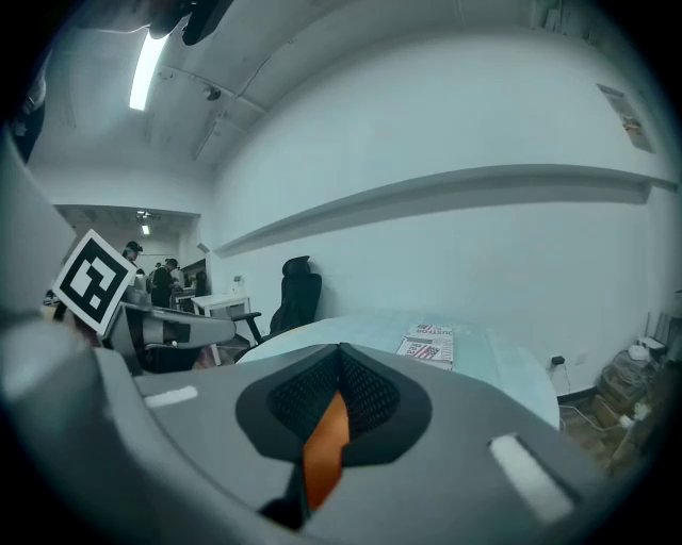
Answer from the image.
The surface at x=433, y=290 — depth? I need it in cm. 84.7 centimetres
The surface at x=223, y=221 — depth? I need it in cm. 197.3 centimetres
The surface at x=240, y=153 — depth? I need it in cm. 171.9 centimetres
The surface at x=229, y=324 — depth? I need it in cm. 15.2 centimetres
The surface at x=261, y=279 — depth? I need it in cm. 173.2 centimetres
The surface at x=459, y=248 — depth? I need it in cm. 75.9 centimetres
